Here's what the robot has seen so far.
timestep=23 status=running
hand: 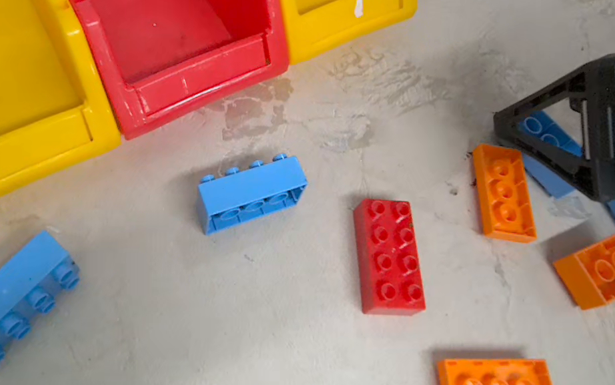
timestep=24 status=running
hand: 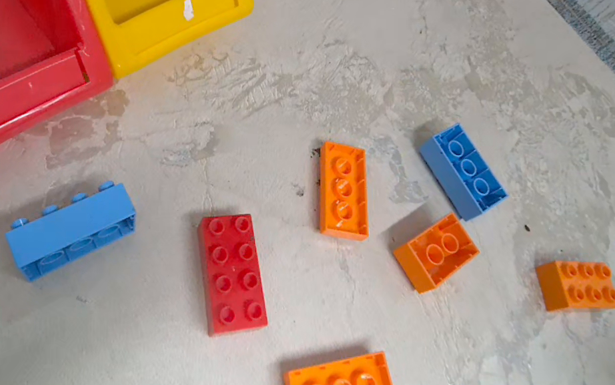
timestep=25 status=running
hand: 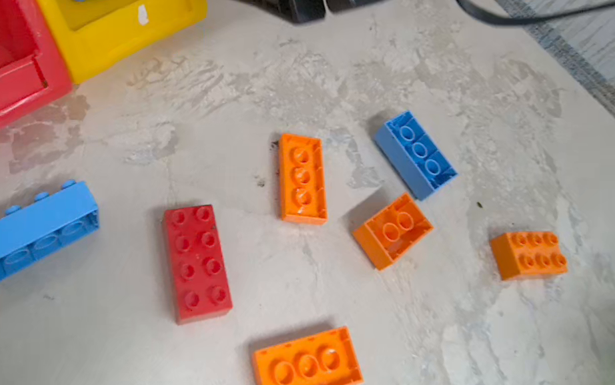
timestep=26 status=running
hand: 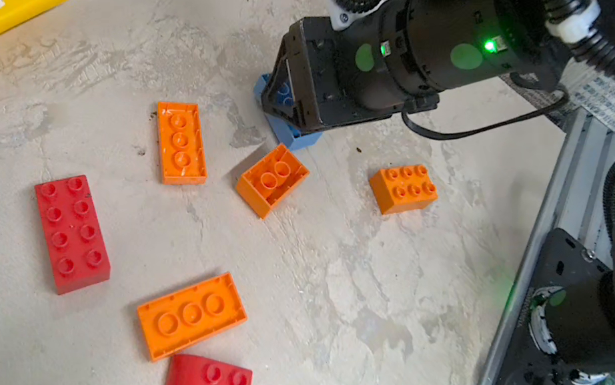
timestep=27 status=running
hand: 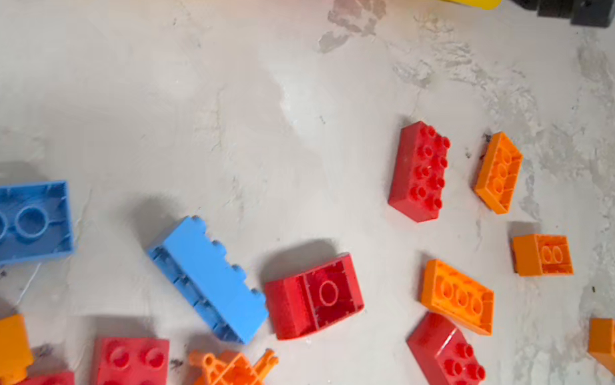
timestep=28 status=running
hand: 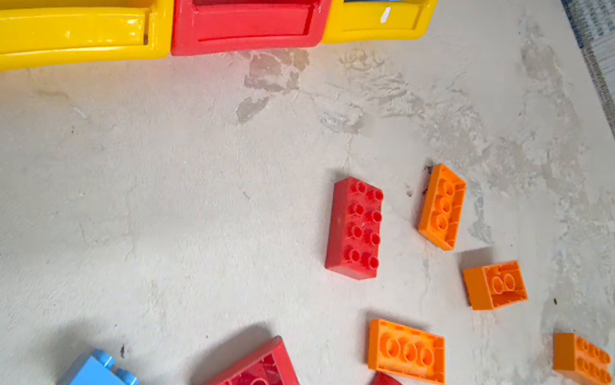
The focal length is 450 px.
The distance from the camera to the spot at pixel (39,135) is 0.24m.
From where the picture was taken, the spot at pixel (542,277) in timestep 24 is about 0.36m away.
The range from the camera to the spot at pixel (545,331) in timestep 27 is 0.41m.
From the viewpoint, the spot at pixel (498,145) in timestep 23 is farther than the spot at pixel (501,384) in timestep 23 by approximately 0.08m.
